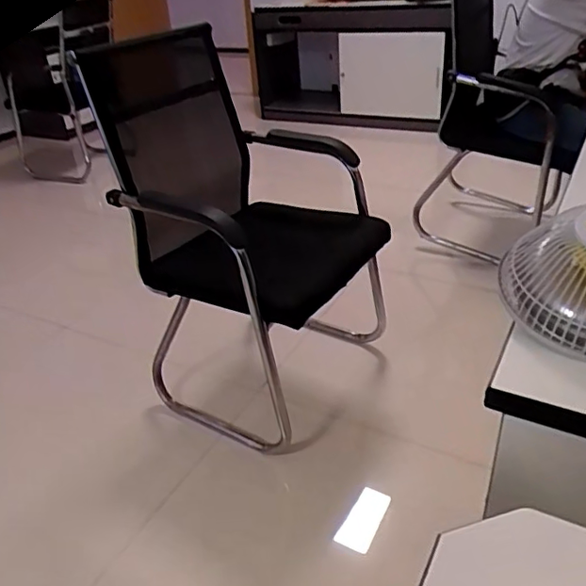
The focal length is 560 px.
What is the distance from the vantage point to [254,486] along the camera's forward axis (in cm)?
140.8

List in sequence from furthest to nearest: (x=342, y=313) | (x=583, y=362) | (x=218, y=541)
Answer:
(x=342, y=313)
(x=218, y=541)
(x=583, y=362)

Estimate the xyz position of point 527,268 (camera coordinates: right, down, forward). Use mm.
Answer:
(241, -26, 581)

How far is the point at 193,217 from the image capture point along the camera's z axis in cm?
117.5

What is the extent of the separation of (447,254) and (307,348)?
937 mm

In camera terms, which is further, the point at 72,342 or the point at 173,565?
the point at 72,342

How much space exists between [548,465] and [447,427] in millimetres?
1921

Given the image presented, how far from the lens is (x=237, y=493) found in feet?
4.541

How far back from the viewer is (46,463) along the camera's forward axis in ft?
5.231

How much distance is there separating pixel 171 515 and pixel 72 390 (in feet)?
2.432

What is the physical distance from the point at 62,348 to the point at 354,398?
105.3 centimetres

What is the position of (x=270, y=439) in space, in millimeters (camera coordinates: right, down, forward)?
(-63, 417, 1605)

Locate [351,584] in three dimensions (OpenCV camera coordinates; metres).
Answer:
(0.130, 0.644, 1.246)

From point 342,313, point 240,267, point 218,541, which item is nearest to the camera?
point 240,267

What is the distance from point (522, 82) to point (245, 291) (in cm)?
144.5

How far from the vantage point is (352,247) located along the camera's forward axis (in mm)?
1455

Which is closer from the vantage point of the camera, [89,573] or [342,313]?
[89,573]

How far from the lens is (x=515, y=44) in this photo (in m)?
2.113

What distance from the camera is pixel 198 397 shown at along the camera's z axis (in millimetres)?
1735

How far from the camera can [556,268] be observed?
56.3 centimetres

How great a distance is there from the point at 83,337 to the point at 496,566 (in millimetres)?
1871

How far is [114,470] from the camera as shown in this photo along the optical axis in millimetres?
1497

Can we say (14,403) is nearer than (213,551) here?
No
